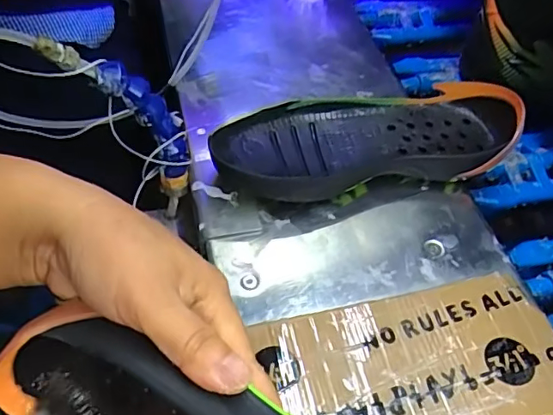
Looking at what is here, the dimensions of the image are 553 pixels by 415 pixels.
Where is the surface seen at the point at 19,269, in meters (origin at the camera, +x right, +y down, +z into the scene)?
(-0.115, 0.028, 0.235)

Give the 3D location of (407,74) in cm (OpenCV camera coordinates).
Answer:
(16.1, -16.4, 64.5)

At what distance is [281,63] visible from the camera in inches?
23.10

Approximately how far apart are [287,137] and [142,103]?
144 mm

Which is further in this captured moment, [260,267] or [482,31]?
[482,31]

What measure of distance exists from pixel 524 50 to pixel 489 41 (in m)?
0.04

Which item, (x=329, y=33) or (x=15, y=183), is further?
(x=329, y=33)

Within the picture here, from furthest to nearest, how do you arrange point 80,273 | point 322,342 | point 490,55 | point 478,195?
point 490,55
point 478,195
point 322,342
point 80,273

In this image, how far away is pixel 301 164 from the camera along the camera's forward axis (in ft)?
1.52

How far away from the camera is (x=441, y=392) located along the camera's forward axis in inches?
13.89

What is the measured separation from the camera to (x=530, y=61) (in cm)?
59.0

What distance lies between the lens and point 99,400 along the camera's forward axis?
0.883ft

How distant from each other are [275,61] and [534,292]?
0.35 meters

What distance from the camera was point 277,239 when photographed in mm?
428

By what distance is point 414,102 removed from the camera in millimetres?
509

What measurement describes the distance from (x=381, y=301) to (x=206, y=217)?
0.509ft

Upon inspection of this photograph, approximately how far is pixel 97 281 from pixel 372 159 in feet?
1.00

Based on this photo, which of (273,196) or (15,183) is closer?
(15,183)

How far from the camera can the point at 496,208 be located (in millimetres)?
523

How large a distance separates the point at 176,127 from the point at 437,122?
0.816 ft

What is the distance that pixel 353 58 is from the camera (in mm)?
605

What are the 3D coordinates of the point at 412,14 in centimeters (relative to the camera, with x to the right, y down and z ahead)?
(18.9, -26.9, 73.0)

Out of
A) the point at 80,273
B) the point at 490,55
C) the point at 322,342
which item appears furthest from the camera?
the point at 490,55
